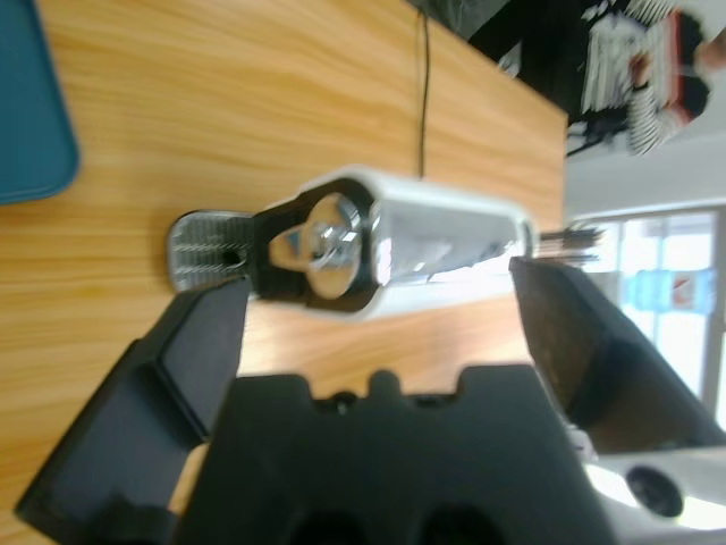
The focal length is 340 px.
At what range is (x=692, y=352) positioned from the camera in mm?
1668

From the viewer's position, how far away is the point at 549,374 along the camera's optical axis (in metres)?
0.091

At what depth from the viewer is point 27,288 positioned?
24.4 centimetres

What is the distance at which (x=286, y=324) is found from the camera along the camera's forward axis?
15.31 inches

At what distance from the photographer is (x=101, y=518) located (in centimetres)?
5.8

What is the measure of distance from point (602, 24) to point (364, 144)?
1.375 m

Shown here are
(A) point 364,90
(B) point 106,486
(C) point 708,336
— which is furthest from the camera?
(C) point 708,336

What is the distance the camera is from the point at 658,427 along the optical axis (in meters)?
0.061

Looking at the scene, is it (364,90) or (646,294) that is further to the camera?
(646,294)

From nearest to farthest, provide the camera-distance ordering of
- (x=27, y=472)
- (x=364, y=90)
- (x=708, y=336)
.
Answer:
1. (x=27, y=472)
2. (x=364, y=90)
3. (x=708, y=336)

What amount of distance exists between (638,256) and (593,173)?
50.9cm

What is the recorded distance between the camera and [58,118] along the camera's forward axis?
0.812 ft

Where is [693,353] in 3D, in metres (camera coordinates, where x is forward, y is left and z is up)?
(1.665, -1.627, -0.298)

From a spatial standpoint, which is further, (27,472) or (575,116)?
(575,116)

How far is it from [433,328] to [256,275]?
1.105ft

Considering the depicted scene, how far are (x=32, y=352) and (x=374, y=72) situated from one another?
0.478 meters

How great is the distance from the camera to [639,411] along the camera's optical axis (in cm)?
6.6

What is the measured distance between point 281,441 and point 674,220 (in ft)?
7.545

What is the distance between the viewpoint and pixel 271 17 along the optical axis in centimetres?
35.5

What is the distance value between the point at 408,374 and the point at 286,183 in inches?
13.24

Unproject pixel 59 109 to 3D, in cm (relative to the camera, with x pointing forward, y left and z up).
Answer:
(24.7, 23.6, 14.0)

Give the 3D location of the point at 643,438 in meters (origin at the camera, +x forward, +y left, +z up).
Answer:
(0.065, -0.053, -0.028)

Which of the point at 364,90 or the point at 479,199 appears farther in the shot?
the point at 364,90
